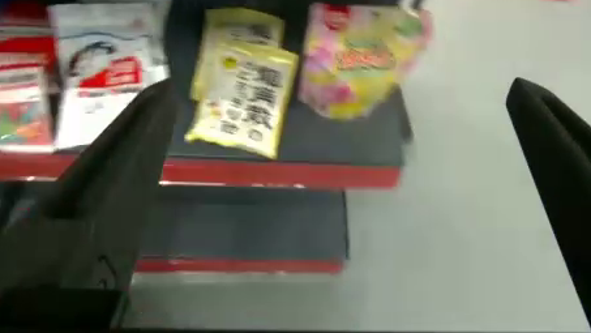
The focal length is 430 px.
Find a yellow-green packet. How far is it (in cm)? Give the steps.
Pixel: (363, 56)
Edges: (304, 56), (406, 67)
Span in the image = √((406 − 304)² + (67 − 56)²) = 103 px
Actual span ≈ 15.4 cm
Depth = focal length × actual span ÷ span in the image = 430 × 15.4 ÷ 103 = 64.3 cm
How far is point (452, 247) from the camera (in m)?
1.173
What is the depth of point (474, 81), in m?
1.458
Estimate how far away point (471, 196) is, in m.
1.260
